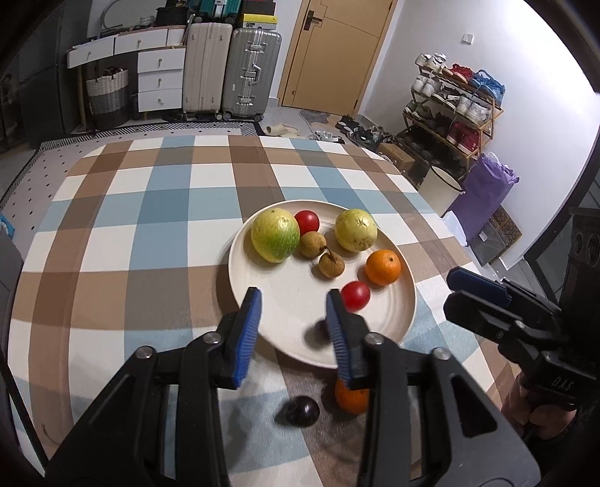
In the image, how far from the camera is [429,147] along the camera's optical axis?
1.384 m

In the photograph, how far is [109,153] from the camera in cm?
30.2

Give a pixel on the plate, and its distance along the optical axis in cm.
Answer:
[293, 285], 22.1 cm

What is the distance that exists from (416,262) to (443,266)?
0.059 m

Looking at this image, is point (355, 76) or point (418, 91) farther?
point (355, 76)

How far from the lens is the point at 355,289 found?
200mm

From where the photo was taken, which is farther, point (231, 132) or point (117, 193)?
point (231, 132)

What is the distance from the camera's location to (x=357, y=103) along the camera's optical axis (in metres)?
2.210

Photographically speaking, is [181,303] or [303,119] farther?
[303,119]

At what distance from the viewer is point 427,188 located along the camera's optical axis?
3.754 feet

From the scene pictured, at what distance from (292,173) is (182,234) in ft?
0.681

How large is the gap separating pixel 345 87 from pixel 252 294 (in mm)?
2553

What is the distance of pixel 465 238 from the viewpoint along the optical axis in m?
1.150

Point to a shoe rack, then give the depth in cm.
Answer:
[450, 109], 104.1 cm

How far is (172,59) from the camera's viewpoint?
104.7cm

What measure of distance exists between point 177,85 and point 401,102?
191.3cm

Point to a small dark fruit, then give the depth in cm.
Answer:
(301, 410), 12.6 cm

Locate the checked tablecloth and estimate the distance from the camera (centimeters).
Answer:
[113,244], 19.8 centimeters

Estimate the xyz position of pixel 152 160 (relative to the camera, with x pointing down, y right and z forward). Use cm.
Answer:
(-12.2, -23.1, 31.4)

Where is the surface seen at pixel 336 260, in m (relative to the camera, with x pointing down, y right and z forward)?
(0.026, 0.042, 0.224)

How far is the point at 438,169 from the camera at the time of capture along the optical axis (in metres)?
1.146
